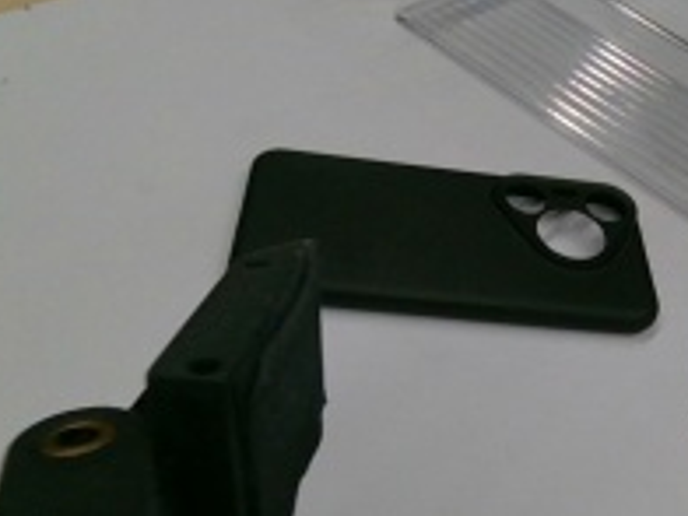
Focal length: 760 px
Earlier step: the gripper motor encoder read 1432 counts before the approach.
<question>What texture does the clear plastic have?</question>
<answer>Parallel ridges</answer>
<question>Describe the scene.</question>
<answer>A black phone case with a camera cutout lies on a white surface. A dark gripper finger reaches in from the lower left, partly in front of the case. A clear ribbed plastic item sits at the upper right.</answer>
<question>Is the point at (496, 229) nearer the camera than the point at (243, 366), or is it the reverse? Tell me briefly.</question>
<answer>That's the point at (243, 366).</answer>
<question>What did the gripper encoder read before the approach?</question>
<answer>The gripper encoder read 1432 counts.</answer>
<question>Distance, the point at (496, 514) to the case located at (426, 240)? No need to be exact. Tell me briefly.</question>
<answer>11 cm or so.</answer>
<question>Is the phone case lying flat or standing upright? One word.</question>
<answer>Flat</answer>
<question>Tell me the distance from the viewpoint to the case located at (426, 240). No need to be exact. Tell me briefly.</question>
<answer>I'd say 30 cm.</answer>
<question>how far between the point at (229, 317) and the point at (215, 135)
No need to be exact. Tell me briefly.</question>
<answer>They're about 27 cm apart.</answer>
